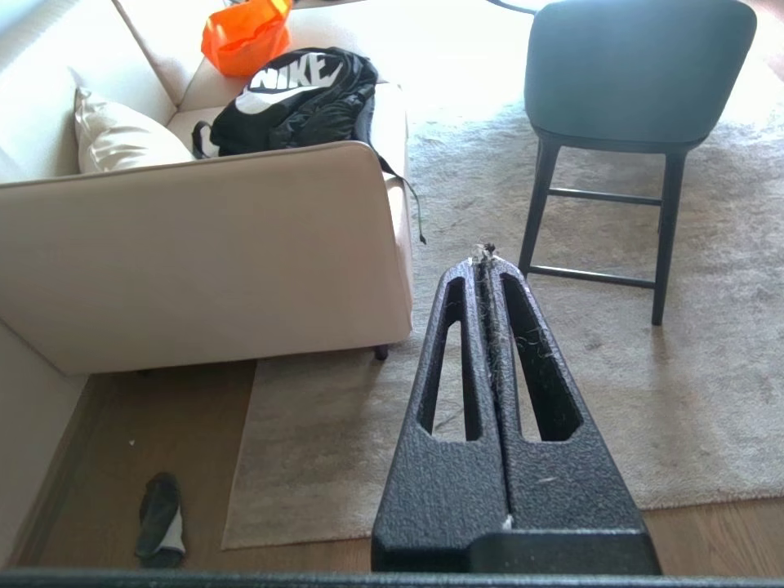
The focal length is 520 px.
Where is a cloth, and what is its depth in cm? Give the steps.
Pixel: (160, 518)
Edges: (140, 519), (182, 519)
Apparent size = 182 - 140 = 42 px
Real size ≈ 8.5 cm
Depth = focal length × real size / apparent size = 520 × 8.5 / 42 = 105.2 cm
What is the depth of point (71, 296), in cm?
105.0
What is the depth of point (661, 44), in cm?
88.7
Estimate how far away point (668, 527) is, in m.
1.05
